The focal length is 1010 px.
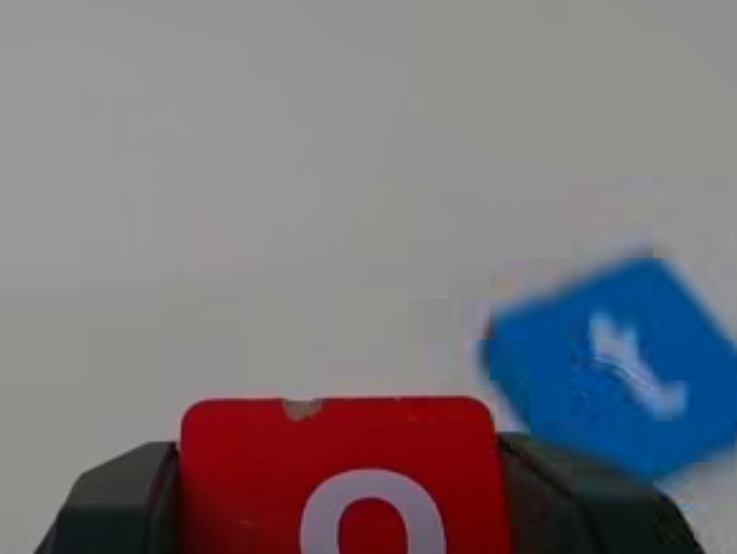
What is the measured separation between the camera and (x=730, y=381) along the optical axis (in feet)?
0.528

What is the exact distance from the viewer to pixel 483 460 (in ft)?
0.312

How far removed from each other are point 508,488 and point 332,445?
16 millimetres

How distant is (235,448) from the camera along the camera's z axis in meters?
0.093

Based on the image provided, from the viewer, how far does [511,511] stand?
3.61 inches

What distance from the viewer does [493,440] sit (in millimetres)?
97

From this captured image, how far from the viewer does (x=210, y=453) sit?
9.2cm

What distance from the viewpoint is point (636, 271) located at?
17.2 centimetres

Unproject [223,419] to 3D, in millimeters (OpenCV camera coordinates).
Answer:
(-14, 14, 94)

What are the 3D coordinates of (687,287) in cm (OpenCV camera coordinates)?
(5.1, 0.2, 17.1)

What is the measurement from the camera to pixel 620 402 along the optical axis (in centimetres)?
15.7

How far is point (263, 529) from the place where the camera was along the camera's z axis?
8.9 centimetres

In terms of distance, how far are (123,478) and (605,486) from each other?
39mm

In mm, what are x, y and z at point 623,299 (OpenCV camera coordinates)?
(40, 4, 168)
